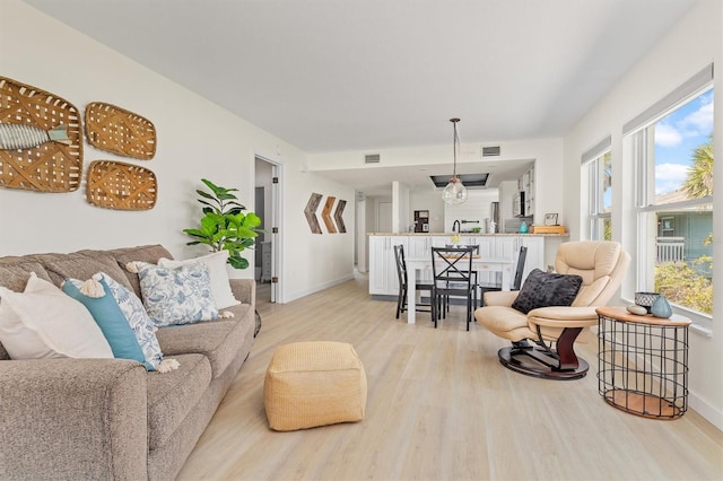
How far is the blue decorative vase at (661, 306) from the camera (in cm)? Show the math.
Endpoints: (661, 294), (661, 318)
Real size ~ 14.1 cm
Size in pixels = 318 - 294 = 24 px
Focal length ~ 370 px
Distance = focal length * real size / size in pixels = 370 * 14.1 / 24 = 217.4 cm
